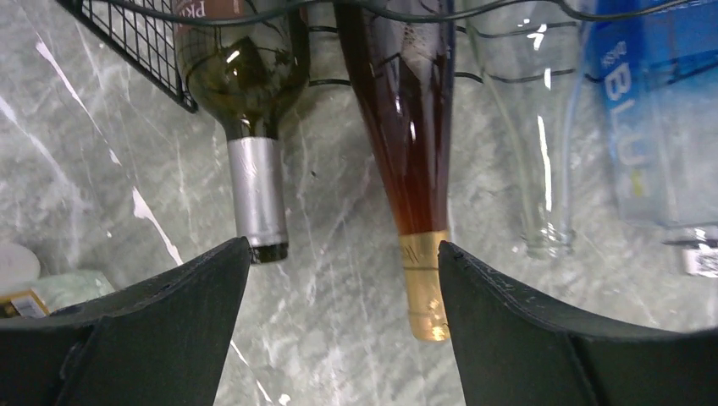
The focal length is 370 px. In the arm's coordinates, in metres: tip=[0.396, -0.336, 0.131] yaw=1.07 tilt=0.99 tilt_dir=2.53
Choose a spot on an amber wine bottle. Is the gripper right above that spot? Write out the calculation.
Amber wine bottle: at (407, 152)
Going straight down, the gripper lands at: (323, 244)
Gap right in the picture ≈ 0.042 m
Gap up in the picture ≈ 0.053 m
Picture right, in the arm's axes = (cos(yaw), sin(yaw)) = (cos(1.07), sin(1.07)) = (0.480, 0.877)
Picture up, in the arm's axes = (-sin(yaw), cos(yaw)) = (-0.877, 0.480)
Move = gap right · picture right + gap up · picture up = 0.042 · (0.480, 0.877) + 0.053 · (-0.877, 0.480) = (-0.026, 0.062) m
Target = tip + move = (0.396, -0.336) + (-0.026, 0.062) = (0.370, -0.274) m
Length of the move = √((-0.026)² + 0.062²) = 0.067 m
Lined up (within 0.02 m)? 0.067 ≥ 0.02, so no
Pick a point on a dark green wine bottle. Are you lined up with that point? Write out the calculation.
Dark green wine bottle: at (255, 194)
Going straight down, the gripper lands at: (323, 244)
Gap right in the picture ≈ -0.041 m
Gap up in the picture ≈ 0.028 m
Picture right, in the arm's axes = (cos(yaw), sin(yaw)) = (cos(1.07), sin(1.07)) = (0.480, 0.877)
Picture up, in the arm's axes = (-sin(yaw), cos(yaw)) = (-0.877, 0.480)
Move = gap right · picture right + gap up · picture up = -0.041 · (0.480, 0.877) + 0.028 · (-0.877, 0.480) = (-0.044, -0.023) m
Target = tip + move = (0.396, -0.336) + (-0.044, -0.023) = (0.352, -0.359) m
Length of the move = √((-0.044)² + (-0.023)²) = 0.050 m
Lined up (within 0.02 m)? 0.050 ≥ 0.02, so no
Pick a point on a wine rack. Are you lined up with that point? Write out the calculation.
Wine rack: at (136, 43)
Going straight down, the gripper lands at: (323, 244)
Gap right in the picture ≈ -0.129 m
Gap up in the picture ≈ 0.136 m
Picture right, in the arm's axes = (cos(yaw), sin(yaw)) = (cos(1.07), sin(1.07)) = (0.480, 0.877)
Picture up, in the arm's axes = (-sin(yaw), cos(yaw)) = (-0.877, 0.480)
Move = gap right · picture right + gap up · picture up = -0.129 · (0.480, 0.877) + 0.136 · (-0.877, 0.480) = (-0.181, -0.048) m
Target = tip + move = (0.396, -0.336) + (-0.181, -0.048) = (0.215, -0.384) m
Length of the move = √((-0.181)² + (-0.048)²) = 0.187 m
Lined up (within 0.02 m)? 0.187 ≥ 0.02, so no
